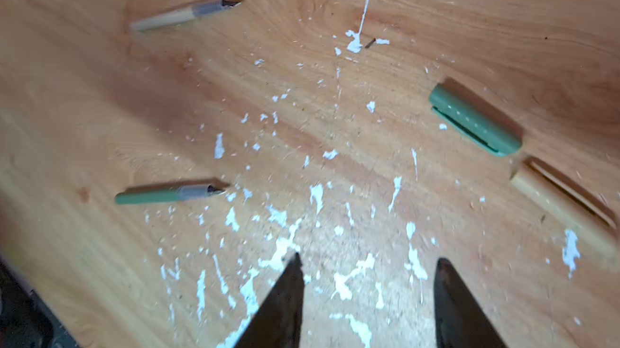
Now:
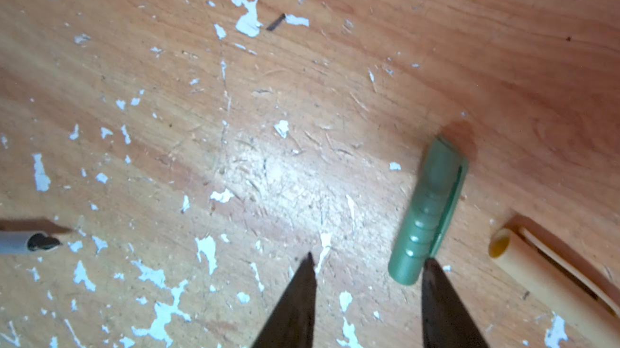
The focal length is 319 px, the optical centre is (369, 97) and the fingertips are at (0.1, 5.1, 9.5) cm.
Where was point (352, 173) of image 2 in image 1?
[415, 133]
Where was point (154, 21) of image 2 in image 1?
[301, 48]
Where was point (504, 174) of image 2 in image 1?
[516, 127]
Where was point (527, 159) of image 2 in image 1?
[530, 116]
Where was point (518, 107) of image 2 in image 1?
[520, 82]
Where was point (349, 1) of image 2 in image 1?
[413, 28]
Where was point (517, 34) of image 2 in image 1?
[514, 38]
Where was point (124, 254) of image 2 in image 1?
[262, 200]
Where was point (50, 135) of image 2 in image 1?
[230, 121]
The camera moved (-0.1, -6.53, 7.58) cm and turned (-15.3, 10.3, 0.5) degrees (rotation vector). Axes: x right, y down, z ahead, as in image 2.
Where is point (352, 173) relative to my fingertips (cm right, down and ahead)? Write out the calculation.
Match in image 1: (415, 133)
Lens distortion: small
Without the rotation = (415, 133) rotated by (15.3, -10.3, -0.5) degrees = (357, 47)
Parallax in y = 47 - 173 = -126 px
Pixels from centre = 47 - 97 = -50 px
Depth = (focal length * move down - pixels from centre * move ahead) / parallax = (319 * (-6.53) - (-50) * 7.58) / (-126) = (-2083.07 - (-379)) / (-126) = -1704.07 / (-126) = 13.5 cm
Right of the camera: about -0.7 cm
Down from the camera: about 3.0 cm
From the fingertips = (right, down, depth) - fingertips = (-0.7, 3.0, 13.5) - (0.1, 5.1, 9.5) = (-0.8, -2.1, 4.0) cm
Between the fingers? no
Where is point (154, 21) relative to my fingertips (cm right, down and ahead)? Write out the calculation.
Match in image 1: (301, 48)
Lens distortion: small
Without the rotation = (301, 48) rotated by (15.3, -10.3, -0.5) degrees = (228, -51)
Parallax in x = 228 - 154 = 74 px
Pixels from centre = 228 - 369 = -141 px
Depth = (focal length * move right - pixels from centre * move ahead) / parallax = (319 * (-0.1) - (-141) * 7.58) / 74 = (-31.9 - (-1068.78)) / 74 = 1036.88 / 74 = 14.0 cm
Right of the camera: about -9.4 cm
Down from the camera: about -3.1 cm
From the fingertips = (right, down, depth) - fingertips = (-9.4, -3.1, 14.0) - (0.1, 5.1, 9.5) = (-9.5, -8.2, 4.5) cm
Between the fingers? no
